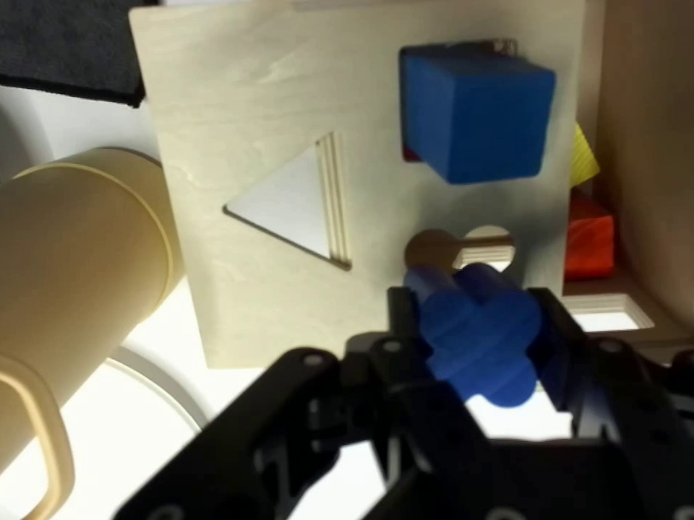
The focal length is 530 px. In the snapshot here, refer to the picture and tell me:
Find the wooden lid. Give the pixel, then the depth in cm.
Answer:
[279, 79], 15.8 cm

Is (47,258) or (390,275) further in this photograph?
(47,258)

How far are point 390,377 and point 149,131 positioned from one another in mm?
249

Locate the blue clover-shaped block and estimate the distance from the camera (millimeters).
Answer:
(485, 354), 138 millimeters

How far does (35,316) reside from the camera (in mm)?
186

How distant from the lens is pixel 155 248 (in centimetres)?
27.0

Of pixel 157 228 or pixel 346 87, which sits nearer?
pixel 346 87

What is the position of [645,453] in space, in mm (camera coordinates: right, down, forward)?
(47, 30, 81)

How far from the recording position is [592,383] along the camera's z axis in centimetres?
10.8

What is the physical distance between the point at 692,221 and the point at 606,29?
0.116m

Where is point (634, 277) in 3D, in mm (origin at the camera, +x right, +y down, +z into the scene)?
(132, 8, 238)

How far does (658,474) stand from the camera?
2.98 inches

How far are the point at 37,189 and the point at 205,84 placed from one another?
12.6cm

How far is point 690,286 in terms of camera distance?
0.644 ft

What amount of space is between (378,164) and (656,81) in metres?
0.127

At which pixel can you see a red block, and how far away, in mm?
(590, 243), 236 mm

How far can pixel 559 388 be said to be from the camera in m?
0.135

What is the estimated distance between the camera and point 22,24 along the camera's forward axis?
0.287 meters

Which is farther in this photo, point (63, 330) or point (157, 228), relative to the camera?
point (157, 228)

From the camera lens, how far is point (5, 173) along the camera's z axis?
0.324 meters
